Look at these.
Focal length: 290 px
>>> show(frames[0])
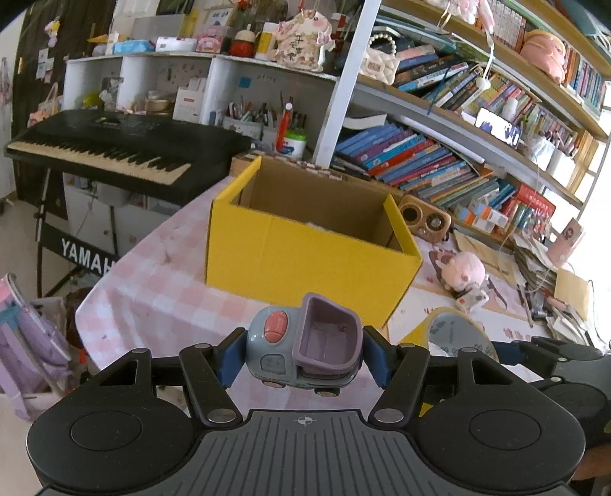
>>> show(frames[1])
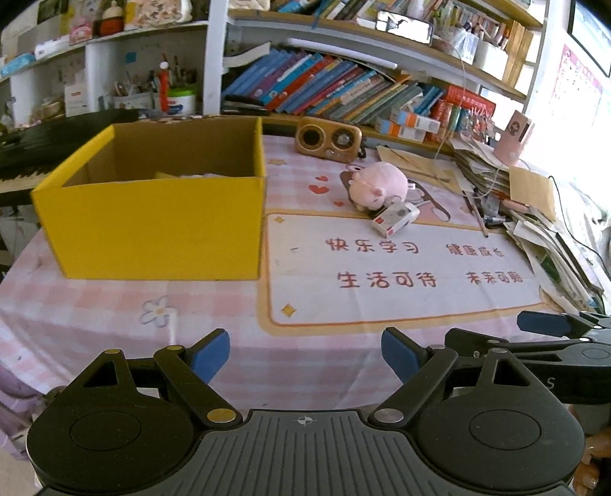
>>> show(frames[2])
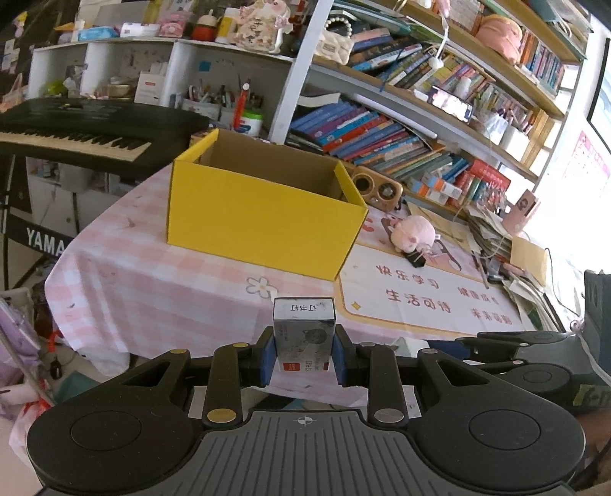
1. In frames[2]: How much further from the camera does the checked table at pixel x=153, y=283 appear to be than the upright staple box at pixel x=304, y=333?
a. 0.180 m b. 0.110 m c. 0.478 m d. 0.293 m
a
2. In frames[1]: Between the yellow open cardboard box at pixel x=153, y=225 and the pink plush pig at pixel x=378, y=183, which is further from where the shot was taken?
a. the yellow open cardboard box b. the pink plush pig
b
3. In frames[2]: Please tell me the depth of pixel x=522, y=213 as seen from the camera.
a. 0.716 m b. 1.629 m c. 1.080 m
a
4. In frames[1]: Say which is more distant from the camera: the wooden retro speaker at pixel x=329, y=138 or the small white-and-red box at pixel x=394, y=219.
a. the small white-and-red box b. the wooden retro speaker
b
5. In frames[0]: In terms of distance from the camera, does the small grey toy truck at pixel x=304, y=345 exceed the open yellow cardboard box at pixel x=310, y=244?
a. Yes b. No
b
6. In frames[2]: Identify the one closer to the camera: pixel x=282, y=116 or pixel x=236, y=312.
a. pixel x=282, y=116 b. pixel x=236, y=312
b
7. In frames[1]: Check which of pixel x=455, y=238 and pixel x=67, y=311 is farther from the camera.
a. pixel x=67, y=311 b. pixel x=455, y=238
b
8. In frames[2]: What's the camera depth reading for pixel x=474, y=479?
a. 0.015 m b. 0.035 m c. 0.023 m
b
